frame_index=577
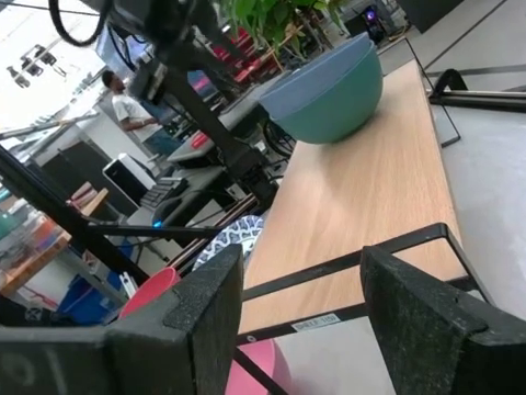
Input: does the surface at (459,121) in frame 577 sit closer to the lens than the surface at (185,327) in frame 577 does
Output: no
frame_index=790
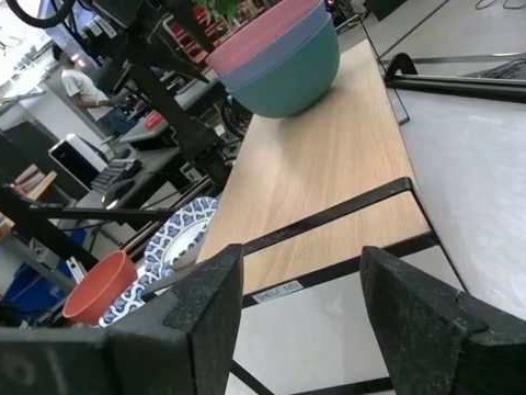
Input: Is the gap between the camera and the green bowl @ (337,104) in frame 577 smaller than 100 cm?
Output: yes
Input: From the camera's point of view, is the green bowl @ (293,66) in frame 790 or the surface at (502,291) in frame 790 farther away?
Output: The green bowl @ (293,66) in frame 790, it's more distant.
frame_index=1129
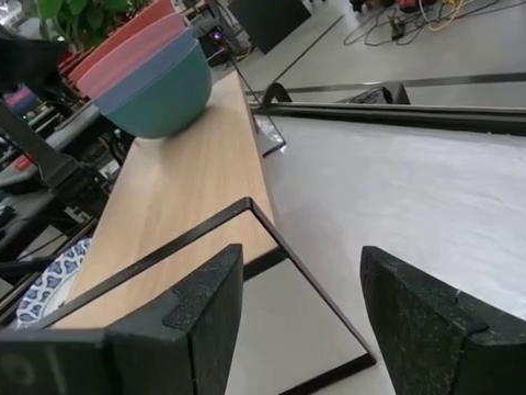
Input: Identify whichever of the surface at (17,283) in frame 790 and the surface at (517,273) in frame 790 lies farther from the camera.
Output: the surface at (17,283) in frame 790
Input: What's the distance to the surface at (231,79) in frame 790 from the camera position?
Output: It's 45.7 cm away.
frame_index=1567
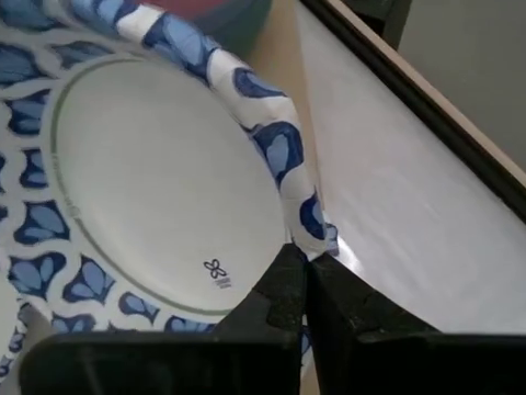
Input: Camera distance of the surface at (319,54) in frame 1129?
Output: It's 355.3 cm away.
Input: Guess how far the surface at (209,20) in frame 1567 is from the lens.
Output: Roughly 27.8 cm.
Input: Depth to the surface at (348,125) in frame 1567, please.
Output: It's about 52.0 cm away.
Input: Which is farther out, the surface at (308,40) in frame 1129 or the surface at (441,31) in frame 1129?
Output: That's the surface at (308,40) in frame 1129.
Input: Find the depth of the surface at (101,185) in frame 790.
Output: 135.8 cm, roughly.
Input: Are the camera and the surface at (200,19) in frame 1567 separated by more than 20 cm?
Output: yes
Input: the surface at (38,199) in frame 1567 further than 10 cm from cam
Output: yes
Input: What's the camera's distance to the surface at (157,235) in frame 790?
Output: It's about 77.3 cm away.
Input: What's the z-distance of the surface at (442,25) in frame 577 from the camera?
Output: Around 392.7 cm.
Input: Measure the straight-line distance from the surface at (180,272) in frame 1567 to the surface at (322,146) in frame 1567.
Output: Estimated: 38.4 cm.
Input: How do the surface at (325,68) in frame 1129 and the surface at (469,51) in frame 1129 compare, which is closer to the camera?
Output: Going with the surface at (469,51) in frame 1129.
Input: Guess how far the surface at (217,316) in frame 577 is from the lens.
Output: It's about 7.6 cm away.
